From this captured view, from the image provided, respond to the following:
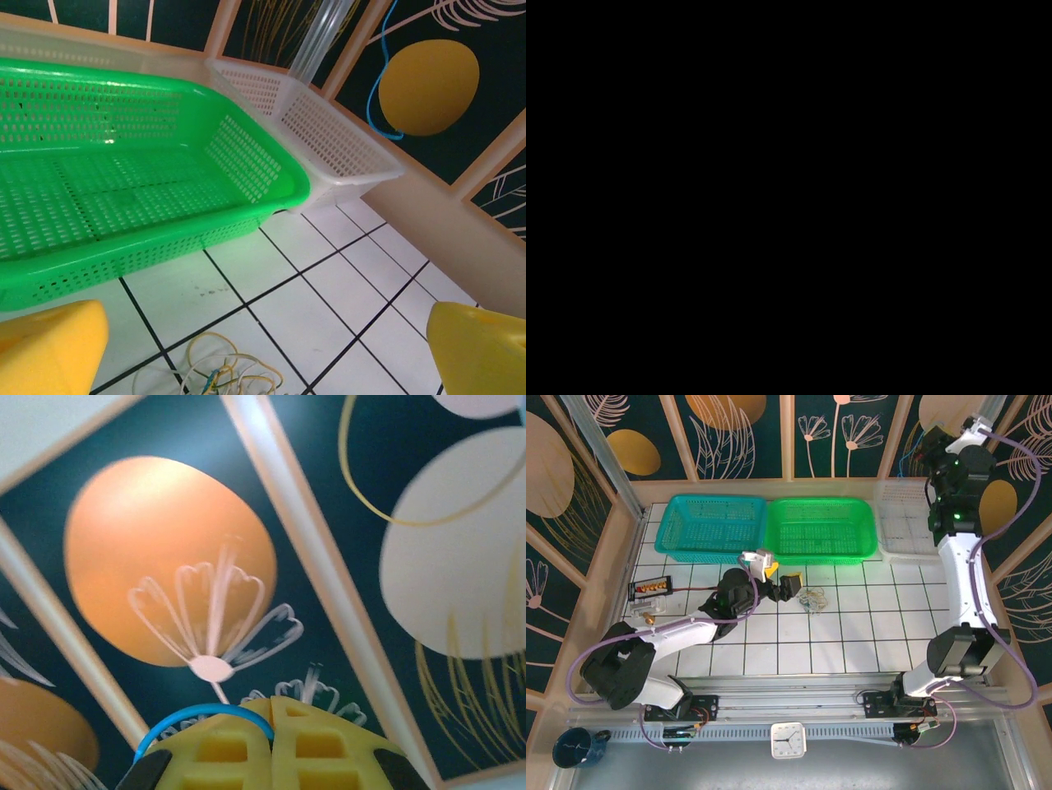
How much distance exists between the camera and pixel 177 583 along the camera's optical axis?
40.0cm

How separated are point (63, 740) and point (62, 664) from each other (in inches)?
5.45

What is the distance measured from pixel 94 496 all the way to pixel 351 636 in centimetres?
34.9

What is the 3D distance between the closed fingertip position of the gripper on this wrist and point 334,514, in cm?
30.2

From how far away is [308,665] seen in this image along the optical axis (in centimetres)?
41.9

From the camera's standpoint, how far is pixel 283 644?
0.41 meters

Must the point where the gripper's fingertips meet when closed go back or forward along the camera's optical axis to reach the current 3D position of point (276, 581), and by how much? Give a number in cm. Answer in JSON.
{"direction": "forward", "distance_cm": 29.4}

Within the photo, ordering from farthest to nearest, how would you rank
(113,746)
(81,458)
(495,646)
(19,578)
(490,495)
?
1. (113,746)
2. (19,578)
3. (495,646)
4. (81,458)
5. (490,495)

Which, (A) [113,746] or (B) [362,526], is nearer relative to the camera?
(B) [362,526]

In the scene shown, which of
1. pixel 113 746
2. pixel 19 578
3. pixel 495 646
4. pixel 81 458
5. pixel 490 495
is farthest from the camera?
pixel 113 746

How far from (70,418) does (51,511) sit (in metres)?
0.11

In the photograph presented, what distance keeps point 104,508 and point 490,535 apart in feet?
1.43

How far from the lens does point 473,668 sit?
15.68 inches

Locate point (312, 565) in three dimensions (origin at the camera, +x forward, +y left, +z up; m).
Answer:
(0.377, -0.058, 0.035)

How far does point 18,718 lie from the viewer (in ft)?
1.62

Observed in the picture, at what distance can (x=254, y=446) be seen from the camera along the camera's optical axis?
34.2 cm

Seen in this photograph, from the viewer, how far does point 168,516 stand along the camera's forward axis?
375mm

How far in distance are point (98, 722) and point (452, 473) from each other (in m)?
0.56

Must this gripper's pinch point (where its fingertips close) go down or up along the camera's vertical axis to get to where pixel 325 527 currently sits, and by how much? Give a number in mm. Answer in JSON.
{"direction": "up", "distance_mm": 110}

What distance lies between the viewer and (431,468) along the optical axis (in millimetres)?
333

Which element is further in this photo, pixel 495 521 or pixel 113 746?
pixel 113 746

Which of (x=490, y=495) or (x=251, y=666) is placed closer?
(x=490, y=495)

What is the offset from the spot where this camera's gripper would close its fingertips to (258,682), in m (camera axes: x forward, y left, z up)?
(0.340, 0.008, -0.081)

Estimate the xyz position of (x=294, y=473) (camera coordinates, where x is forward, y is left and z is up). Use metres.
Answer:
(0.348, -0.034, 0.131)

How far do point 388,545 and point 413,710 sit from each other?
224mm

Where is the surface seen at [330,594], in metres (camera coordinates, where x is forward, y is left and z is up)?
(0.386, -0.080, 0.002)

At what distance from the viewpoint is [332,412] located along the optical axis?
12.81 inches
